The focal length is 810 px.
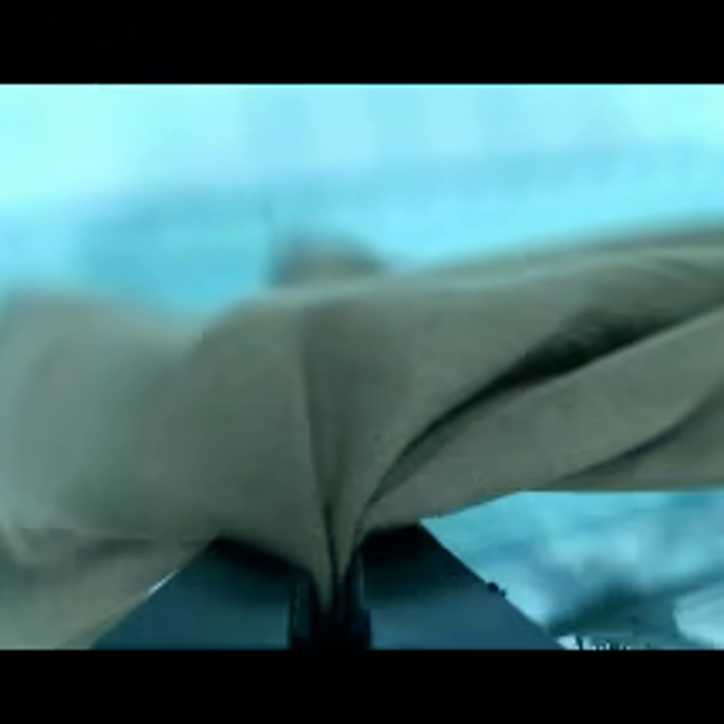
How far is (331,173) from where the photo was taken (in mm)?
496

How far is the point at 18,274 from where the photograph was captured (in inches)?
16.71

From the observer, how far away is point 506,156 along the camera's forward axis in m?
0.541

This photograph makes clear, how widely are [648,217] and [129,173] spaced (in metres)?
0.351

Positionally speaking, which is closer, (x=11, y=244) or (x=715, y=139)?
(x=11, y=244)

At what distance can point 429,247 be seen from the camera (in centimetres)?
51.1

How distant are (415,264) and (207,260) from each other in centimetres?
13.1

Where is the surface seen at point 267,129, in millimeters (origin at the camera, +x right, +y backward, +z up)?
(-57, -487, 140)

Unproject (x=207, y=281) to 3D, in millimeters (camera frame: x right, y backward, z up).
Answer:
(-88, -459, 46)

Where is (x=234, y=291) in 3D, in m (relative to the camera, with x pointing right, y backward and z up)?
(-0.073, -0.464, 0.041)

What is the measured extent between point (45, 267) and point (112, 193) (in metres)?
0.056

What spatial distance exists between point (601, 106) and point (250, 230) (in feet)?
0.893

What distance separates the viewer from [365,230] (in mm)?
498

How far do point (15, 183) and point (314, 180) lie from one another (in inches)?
6.67

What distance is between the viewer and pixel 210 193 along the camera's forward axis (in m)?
0.468

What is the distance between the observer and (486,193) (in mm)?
531

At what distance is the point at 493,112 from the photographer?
543 millimetres

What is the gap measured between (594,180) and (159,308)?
30.9 centimetres

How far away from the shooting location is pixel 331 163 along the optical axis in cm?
49.8
